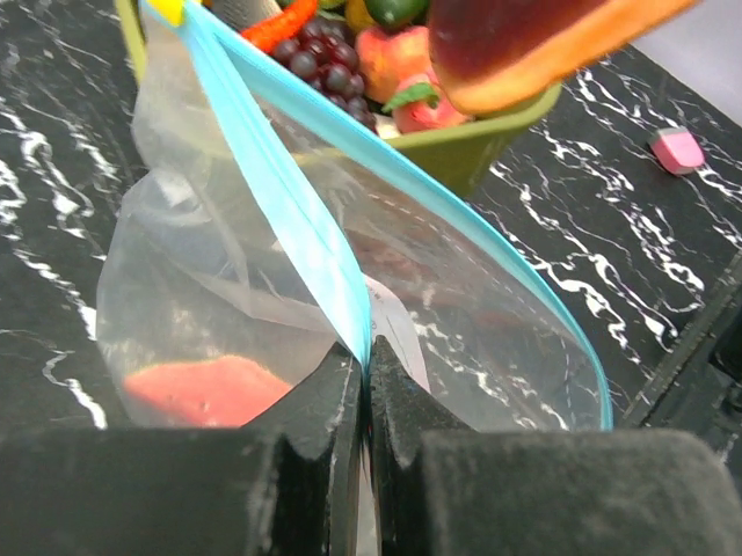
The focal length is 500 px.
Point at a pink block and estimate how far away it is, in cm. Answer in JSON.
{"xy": [676, 147], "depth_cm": 56.2}
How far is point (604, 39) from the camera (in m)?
0.17
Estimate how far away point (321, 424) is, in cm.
8.1
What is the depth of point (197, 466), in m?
0.03
